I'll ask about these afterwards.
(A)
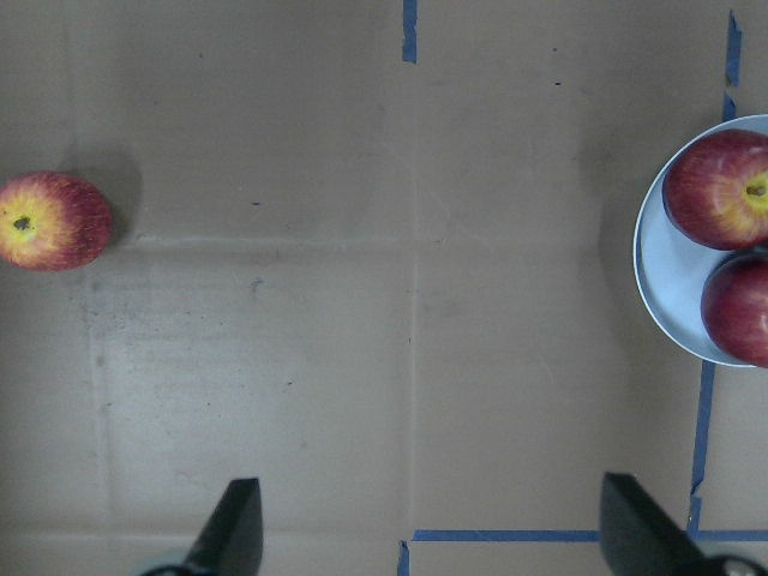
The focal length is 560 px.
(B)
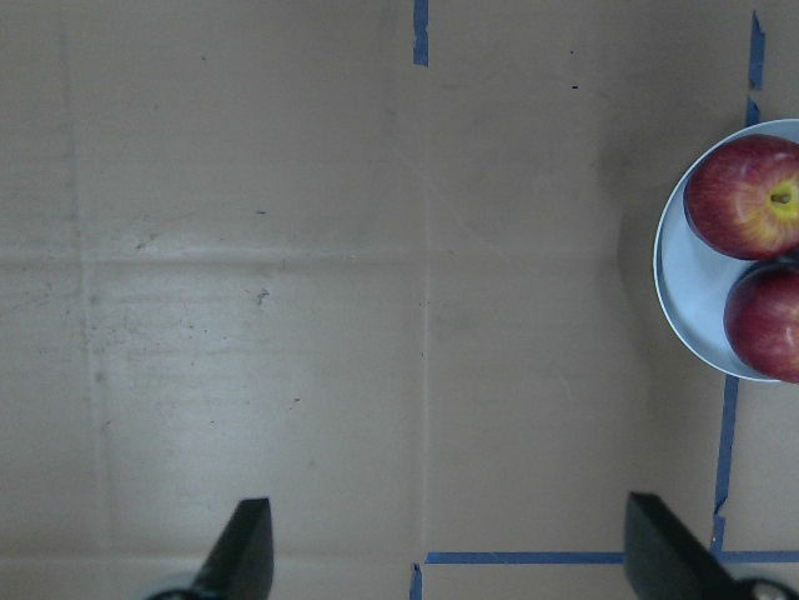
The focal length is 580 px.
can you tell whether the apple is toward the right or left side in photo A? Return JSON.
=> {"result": "left"}
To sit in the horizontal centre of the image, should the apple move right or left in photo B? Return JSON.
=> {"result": "left"}
